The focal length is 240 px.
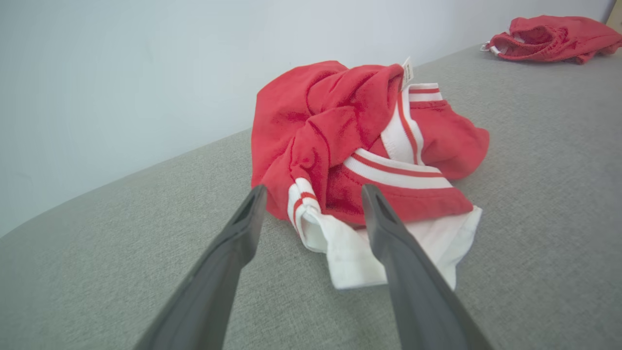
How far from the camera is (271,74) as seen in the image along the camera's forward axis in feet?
1.625

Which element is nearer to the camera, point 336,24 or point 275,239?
point 275,239

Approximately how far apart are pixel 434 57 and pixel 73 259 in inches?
32.45

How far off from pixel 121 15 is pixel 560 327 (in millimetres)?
620

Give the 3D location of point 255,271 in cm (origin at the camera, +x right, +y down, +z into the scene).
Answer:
(-4.2, 6.4, 17.4)

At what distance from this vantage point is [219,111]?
1.627ft

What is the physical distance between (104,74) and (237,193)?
378mm

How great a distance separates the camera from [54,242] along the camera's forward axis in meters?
0.254

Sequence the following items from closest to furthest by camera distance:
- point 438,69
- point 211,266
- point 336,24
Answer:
point 211,266, point 438,69, point 336,24

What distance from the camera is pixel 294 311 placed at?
15.1 centimetres

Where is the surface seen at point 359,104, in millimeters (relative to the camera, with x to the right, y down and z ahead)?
(33, -54, 157)

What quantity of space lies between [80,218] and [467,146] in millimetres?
425

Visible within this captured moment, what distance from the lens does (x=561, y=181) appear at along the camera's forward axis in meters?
0.185

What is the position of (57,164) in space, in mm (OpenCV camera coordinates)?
(-490, -41, 427)

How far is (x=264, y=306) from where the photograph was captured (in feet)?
0.512

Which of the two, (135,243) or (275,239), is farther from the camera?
(135,243)

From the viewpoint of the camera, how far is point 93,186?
474mm

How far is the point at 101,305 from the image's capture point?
0.177 m

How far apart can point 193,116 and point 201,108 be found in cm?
2.5

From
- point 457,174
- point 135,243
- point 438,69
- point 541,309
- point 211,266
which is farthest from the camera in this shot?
point 438,69

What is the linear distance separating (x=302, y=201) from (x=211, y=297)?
3.03 inches

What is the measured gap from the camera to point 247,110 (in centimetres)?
51.7

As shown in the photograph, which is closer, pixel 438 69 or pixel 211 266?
pixel 211 266
